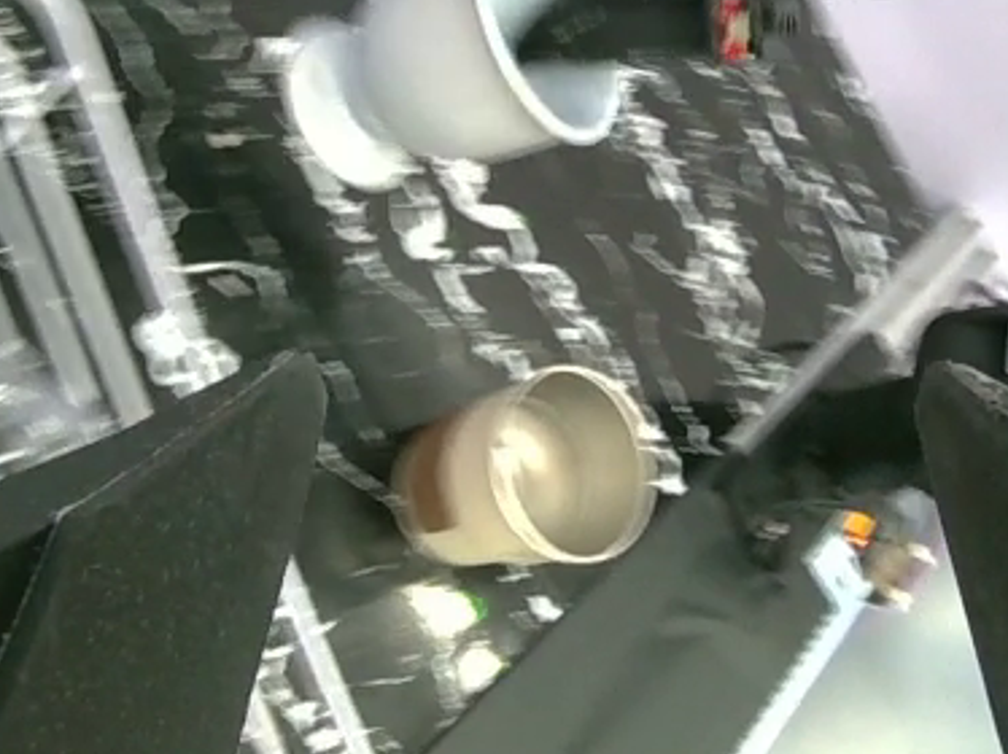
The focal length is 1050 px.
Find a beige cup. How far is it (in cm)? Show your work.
Position in the image: (534, 475)
Edges: (394, 471), (652, 461)
Size in the image = sqrt((652 - 394)^2 + (471 - 461)^2) = 258 px
Physical size ≈ 11.0 cm
Depth = focal length * physical size / size in the image = 1050 * 11.0 / 258 = 44.8 cm
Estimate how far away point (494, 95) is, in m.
0.330
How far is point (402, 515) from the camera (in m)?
0.445
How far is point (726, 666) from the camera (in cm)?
53.7
